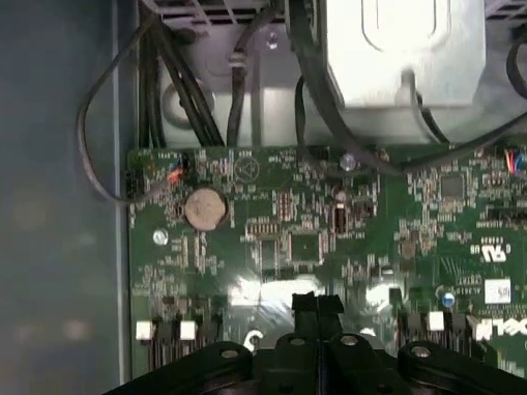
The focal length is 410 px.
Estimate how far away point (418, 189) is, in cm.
20.7
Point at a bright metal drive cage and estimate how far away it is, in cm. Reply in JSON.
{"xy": [398, 4], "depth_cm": 12.4}
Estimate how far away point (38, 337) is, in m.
0.14
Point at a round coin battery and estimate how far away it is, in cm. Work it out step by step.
Position in the image: (203, 207)
Edges: (189, 224), (221, 192)
Size in pixels = √((221 − 189)² + (224 − 192)²) = 45 px
Physical size ≈ 2.2 cm
Depth = focal length × physical size / size in pixels = 410 × 2.2 / 45 = 20.0 cm
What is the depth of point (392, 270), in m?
0.21
